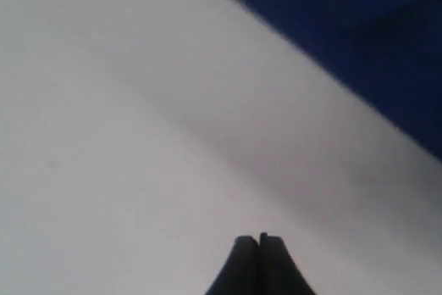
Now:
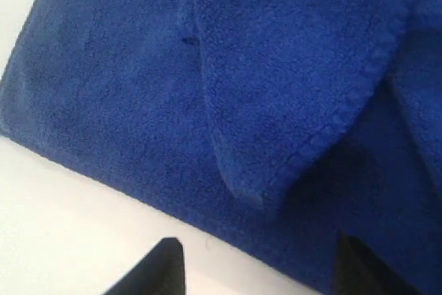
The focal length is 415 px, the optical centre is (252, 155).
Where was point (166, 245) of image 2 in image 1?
on the gripper
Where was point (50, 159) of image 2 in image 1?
out of view
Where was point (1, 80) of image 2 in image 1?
out of view
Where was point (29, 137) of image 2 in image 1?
out of view
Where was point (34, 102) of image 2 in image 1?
out of view
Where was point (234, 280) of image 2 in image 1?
[308, 75]
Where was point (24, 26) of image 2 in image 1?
out of view
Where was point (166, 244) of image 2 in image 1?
on the gripper
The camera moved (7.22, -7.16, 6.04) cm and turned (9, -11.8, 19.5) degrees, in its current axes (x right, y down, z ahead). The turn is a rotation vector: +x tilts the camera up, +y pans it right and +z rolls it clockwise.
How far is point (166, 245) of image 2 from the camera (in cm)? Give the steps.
In image 1: it moves with the camera, so can't triangulate
Depth by eye ≈ 10.8 cm
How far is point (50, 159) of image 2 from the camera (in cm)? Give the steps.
In image 1: out of view, so can't triangulate
Depth by eye ≈ 20.8 cm
